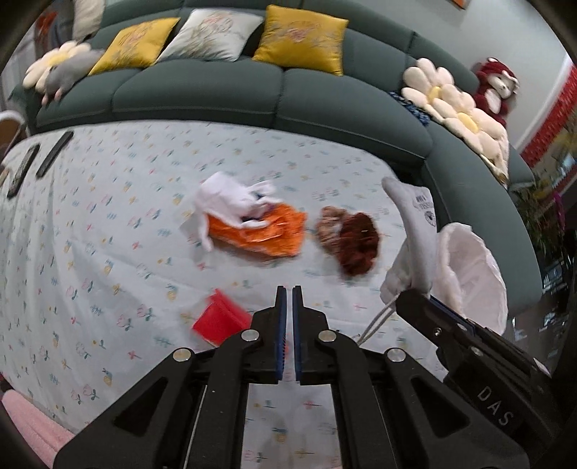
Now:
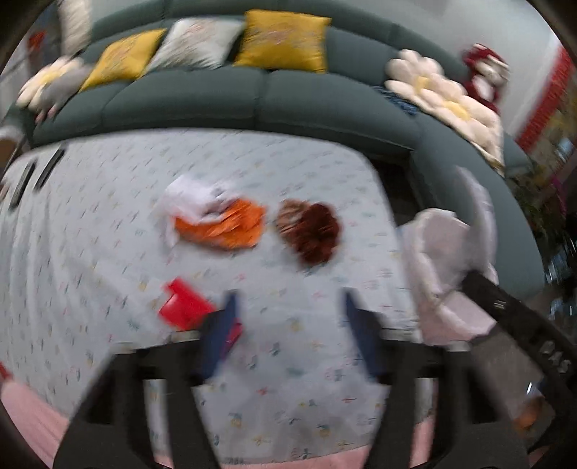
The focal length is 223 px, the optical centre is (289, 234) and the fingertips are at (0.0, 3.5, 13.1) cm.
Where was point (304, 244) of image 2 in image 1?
[352, 255]
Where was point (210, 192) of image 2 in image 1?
[249, 194]
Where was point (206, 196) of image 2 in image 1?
[245, 199]
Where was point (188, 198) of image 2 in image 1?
[227, 199]
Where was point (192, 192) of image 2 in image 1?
[230, 193]
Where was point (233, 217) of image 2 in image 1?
[277, 223]
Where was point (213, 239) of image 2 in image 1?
[255, 246]
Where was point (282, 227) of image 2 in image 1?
[324, 236]
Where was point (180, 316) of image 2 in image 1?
[218, 332]
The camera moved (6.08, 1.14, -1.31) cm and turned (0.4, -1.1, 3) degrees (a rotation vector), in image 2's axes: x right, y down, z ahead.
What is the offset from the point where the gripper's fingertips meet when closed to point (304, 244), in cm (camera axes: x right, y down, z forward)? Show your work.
Same point in image 1: (352, 255)
Lens distortion: small
Corrected for the turn = (352, 255) rotated by (-0.4, 1.1, -3) degrees = (358, 253)
Disparity in x = 358 - 304 = 54 px
Pixels from centre = 358 - 289 = 69 px
Depth = (focal length × move right - pixels from centre × move ahead) / disparity = (223 × 6.08 - 69 × (-1.31)) / 54 = (1355.84 - (-90.39)) / 54 = 1446.23 / 54 = 26.8 cm
Right of the camera = (x - centre x) × depth / focal length = (304 - 289) × 26.8 / 223 = 1.8 cm
Down from the camera = (y - centre y) × depth / focal length = (244 - 234) × 26.8 / 223 = 1.2 cm
From the fingertips = (right, down, depth) - fingertips = (1.8, 1.2, 26.8) - (0.0, 3.5, 13.1) = (1.8, -2.3, 13.7) cm
If I closed now, would that point be between the fingertips? no
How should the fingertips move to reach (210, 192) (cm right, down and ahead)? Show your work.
Same point in image 1: (249, 194)
Lens distortion: too large to triangulate
Depth by eye ≈ 28.6 cm
Right of the camera ≈ -10.7 cm
Down from the camera ≈ -5.7 cm
From the fingertips = (right, down, depth) - fingertips = (-10.7, -5.7, 28.6) - (0.0, 3.5, 13.1) = (-10.7, -9.2, 15.5) cm
If I closed now, would that point be between the fingertips? no
